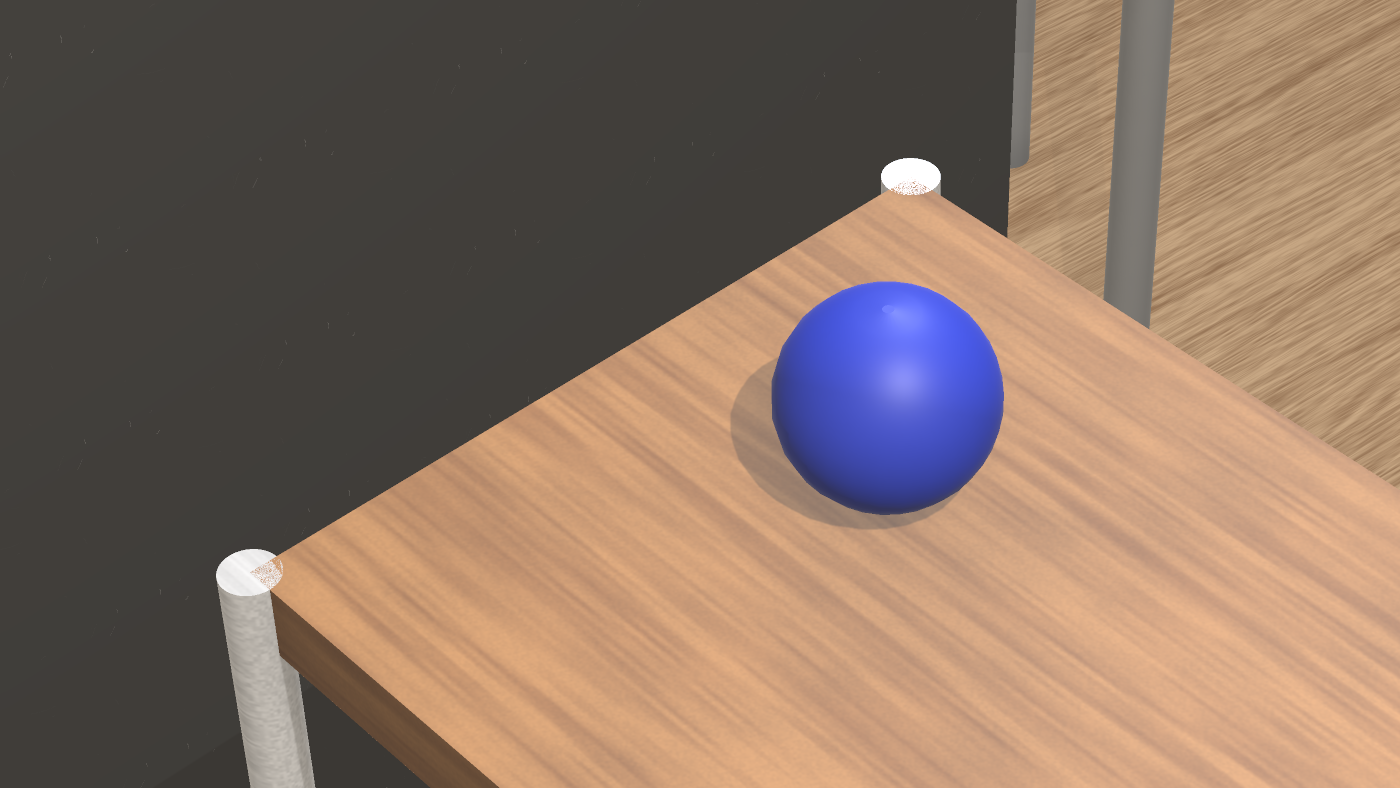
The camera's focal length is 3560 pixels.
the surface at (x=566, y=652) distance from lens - 59 cm
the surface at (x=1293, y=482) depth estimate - 62 cm
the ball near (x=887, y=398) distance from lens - 59 cm
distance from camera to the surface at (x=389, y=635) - 60 cm
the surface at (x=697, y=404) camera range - 64 cm
